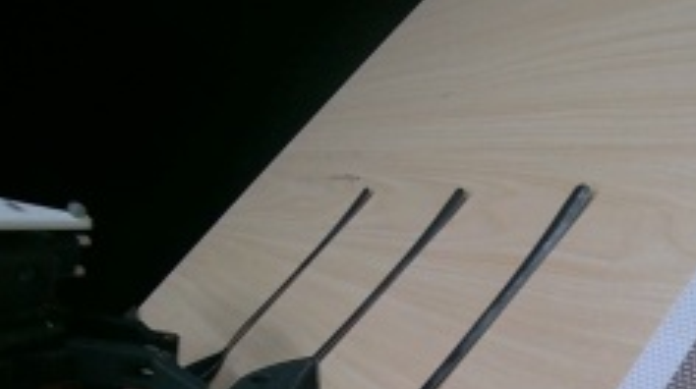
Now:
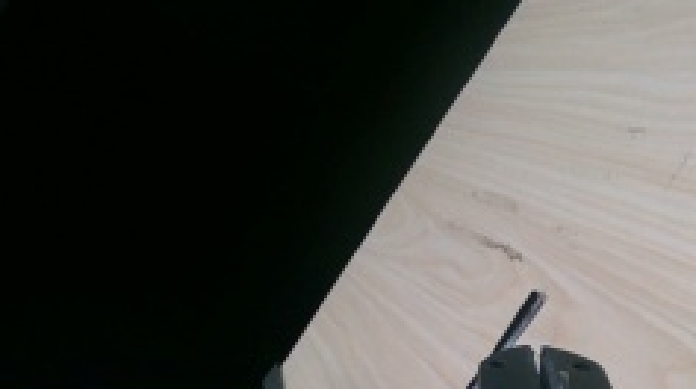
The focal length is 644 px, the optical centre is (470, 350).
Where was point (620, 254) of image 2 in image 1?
[427, 156]
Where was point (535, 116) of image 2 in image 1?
[380, 104]
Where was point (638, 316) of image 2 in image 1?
[433, 181]
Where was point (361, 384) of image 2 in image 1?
[217, 289]
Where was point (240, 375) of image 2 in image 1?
out of view
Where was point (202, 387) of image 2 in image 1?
out of view
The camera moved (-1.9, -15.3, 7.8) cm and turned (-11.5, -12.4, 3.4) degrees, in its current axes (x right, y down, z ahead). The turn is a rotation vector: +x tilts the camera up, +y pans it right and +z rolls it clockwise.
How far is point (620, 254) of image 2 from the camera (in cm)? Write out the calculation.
In image 1: (427, 156)
Lens distortion: small
Without the rotation = (427, 156) rotated by (11.5, 12.4, -3.4) degrees = (553, 0)
Disparity in y = 0 - 254 = -254 px
Pixels from centre = 0 - 350 = -350 px
Depth = (focal length * move down - pixels from centre * move ahead) / disparity = (644 * (-15.3) - (-350) * 7.8) / (-254) = (-9853.2 - (-2730)) / (-254) = -7123.2 / (-254) = 28.0 cm
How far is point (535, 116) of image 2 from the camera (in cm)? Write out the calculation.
In image 1: (380, 104)
Lens distortion: small
Without the rotation = (380, 104) rotated by (11.5, 12.4, -3.4) degrees = (498, -53)
Disparity in y = -53 - 116 = -169 px
Pixels from centre = -53 - 350 = -403 px
Depth = (focal length * move down - pixels from centre * move ahead) / disparity = (644 * (-15.3) - (-403) * 7.8) / (-169) = (-9853.2 - (-3143.4)) / (-169) = -6709.8 / (-169) = 39.7 cm
